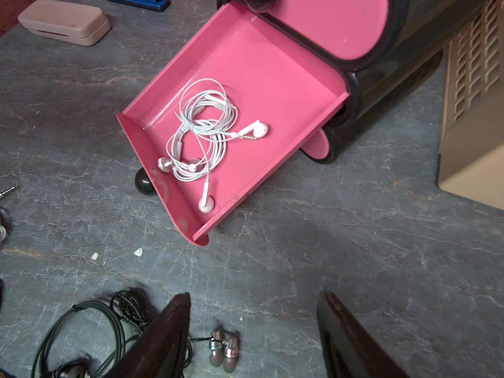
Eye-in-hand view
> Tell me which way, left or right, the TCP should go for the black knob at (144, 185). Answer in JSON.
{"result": "left"}
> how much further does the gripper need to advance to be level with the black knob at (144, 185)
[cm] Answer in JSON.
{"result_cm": 13.0}
